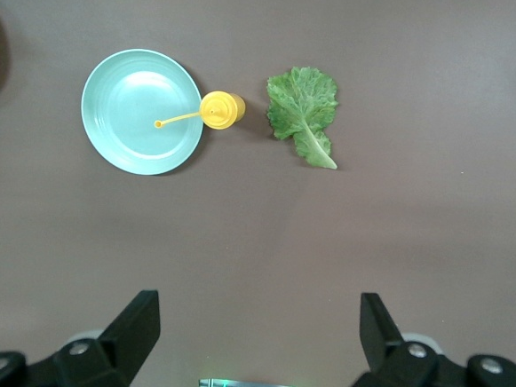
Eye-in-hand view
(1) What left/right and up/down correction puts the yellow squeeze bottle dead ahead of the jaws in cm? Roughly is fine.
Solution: left: 6 and up: 11
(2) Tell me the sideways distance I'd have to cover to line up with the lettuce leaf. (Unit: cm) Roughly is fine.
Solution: right: 4
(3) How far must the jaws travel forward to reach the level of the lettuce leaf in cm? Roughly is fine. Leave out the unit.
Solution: 40
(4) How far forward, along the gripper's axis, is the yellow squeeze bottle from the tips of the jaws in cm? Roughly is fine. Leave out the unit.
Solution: 27
